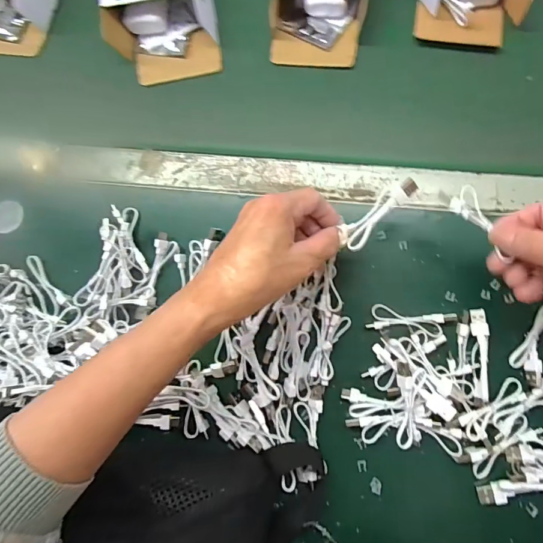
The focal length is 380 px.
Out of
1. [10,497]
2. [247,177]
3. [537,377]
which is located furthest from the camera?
[247,177]

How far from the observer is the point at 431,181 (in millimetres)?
361

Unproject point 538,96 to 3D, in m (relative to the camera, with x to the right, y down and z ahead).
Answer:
(0.292, -0.191, 0.357)

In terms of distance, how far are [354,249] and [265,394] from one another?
15.2cm

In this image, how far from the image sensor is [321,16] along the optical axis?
395 mm

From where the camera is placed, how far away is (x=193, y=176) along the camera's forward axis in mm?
412

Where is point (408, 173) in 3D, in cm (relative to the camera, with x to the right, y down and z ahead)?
(14.1, -10.1, 36.6)

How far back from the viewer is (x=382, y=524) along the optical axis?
343 mm

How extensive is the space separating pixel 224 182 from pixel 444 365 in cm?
27.7

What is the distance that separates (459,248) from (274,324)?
18.7 centimetres

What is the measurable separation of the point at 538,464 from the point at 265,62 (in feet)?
1.54

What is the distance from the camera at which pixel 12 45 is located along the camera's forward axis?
0.47 m

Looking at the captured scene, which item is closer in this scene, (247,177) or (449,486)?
(449,486)

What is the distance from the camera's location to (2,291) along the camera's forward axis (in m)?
0.41

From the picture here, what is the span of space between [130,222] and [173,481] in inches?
9.17

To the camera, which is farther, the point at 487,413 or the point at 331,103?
the point at 331,103

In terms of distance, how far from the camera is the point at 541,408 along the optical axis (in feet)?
1.05

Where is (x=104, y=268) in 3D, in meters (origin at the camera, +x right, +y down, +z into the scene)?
(-0.150, -0.008, 0.389)

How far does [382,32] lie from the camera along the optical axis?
0.39 metres

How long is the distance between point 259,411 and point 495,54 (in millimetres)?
437

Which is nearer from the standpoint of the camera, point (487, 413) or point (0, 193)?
point (487, 413)

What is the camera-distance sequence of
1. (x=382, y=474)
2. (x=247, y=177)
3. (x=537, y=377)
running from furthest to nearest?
(x=247, y=177)
(x=382, y=474)
(x=537, y=377)

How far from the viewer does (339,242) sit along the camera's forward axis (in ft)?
0.97
